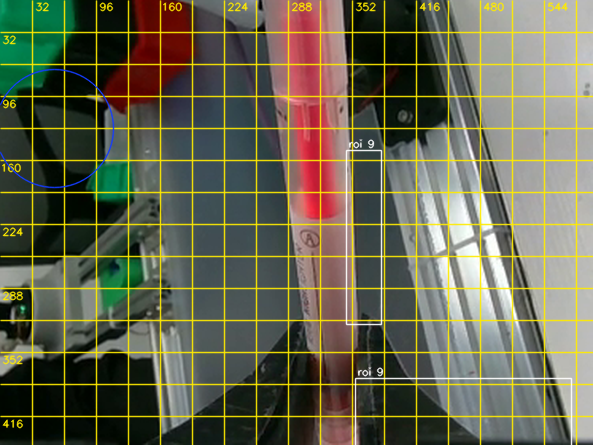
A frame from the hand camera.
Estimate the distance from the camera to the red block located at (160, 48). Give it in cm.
82.0 centimetres.
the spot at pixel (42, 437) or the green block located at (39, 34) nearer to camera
The green block located at (39, 34).
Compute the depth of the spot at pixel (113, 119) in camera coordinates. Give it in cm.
152.8 centimetres.
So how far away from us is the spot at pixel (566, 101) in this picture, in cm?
42.8 centimetres.
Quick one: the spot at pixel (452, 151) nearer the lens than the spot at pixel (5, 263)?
Yes.
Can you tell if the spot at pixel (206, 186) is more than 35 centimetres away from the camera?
Yes.
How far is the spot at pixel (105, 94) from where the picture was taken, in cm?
90.6 centimetres.
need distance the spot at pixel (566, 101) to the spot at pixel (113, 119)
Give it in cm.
127.1 centimetres.
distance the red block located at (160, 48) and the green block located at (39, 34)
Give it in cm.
13.8 centimetres.
